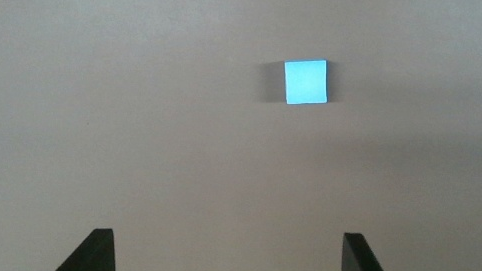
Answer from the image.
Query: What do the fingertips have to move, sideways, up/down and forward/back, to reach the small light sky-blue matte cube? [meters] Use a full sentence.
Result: Seen from the gripper's frame, the fingertips reach the small light sky-blue matte cube by moving 0.084 m right, 0.076 m up and 0.405 m forward.
